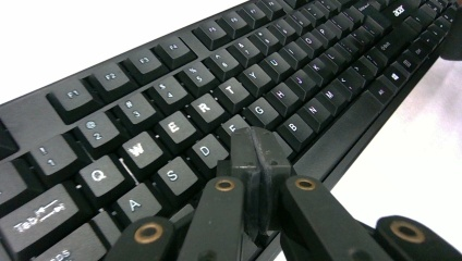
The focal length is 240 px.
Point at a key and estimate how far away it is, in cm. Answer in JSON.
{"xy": [53, 214], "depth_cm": 8.7}
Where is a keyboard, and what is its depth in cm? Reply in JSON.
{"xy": [298, 67], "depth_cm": 15.4}
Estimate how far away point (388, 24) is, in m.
0.198
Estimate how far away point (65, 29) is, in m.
0.151
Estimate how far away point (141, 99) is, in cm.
11.5
